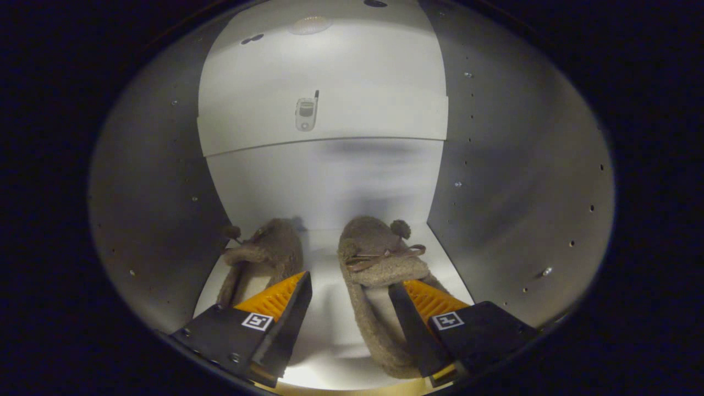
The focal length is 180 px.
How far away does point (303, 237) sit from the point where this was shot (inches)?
11.1
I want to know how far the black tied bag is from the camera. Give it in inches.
Black tied bag not visible
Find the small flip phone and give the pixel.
(306, 114)
